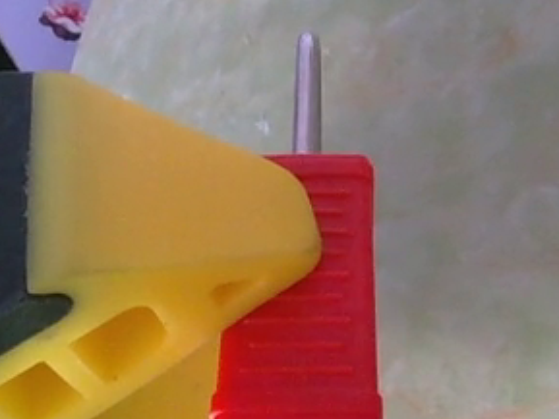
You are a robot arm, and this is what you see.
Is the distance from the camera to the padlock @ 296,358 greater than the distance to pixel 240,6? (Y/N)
N.
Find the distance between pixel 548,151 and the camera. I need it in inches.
Pixel 548,151 sits about 8.9 in away.
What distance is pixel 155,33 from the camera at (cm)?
Roughly 49.6 cm from the viewpoint.
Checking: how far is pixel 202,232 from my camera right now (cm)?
Its depth is about 8.8 cm.
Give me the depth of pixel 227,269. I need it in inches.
I'd estimate 3.5 in.
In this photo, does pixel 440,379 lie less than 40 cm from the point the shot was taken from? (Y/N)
Y.
